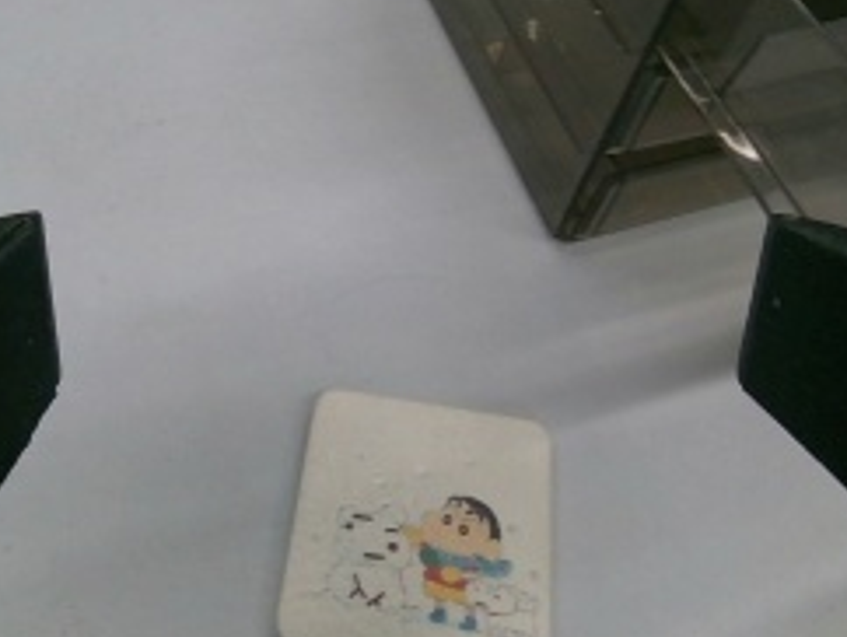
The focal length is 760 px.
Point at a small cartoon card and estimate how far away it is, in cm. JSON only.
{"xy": [414, 551], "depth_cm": 17.2}
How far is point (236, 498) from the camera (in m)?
0.178
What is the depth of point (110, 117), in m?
0.238
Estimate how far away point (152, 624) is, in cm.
16.3
